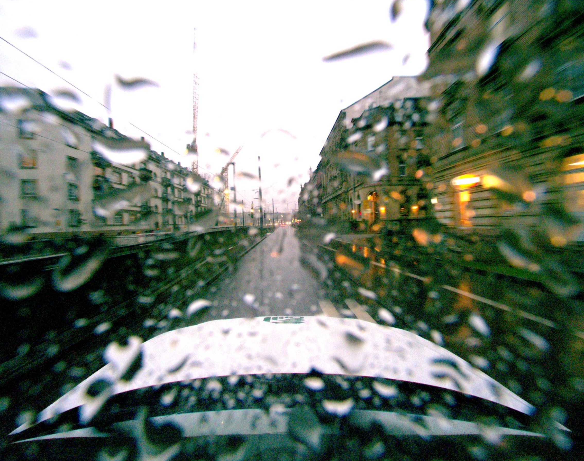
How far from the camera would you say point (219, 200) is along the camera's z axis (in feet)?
46.6

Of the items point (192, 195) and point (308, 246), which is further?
point (192, 195)

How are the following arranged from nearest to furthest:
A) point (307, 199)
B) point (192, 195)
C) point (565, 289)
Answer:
point (565, 289) < point (307, 199) < point (192, 195)

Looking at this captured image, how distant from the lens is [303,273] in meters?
7.42

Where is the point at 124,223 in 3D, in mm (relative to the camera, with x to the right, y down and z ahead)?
(-26504, -1060, 37816)

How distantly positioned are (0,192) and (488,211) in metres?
42.6

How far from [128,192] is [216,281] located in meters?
41.6

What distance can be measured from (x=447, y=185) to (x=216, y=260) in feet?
49.3

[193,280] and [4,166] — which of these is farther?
[4,166]

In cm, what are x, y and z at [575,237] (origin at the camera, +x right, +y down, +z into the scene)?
(1053, 25, 987)

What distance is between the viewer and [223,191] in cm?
1418

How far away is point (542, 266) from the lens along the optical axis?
7486 mm

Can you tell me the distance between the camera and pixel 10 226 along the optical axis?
2506 cm

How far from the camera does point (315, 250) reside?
46.4 meters

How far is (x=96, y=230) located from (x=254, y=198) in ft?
65.6

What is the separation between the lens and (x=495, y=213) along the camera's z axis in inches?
505

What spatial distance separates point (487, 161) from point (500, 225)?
10.5ft

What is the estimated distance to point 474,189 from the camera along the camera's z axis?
551 inches

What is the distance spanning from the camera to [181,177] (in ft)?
197

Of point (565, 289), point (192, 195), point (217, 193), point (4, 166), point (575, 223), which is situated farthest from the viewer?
point (192, 195)

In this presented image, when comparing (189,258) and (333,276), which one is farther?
(333,276)

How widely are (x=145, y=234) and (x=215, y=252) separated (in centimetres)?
2099

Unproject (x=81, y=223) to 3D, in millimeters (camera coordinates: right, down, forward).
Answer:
(-25622, -835, 28950)
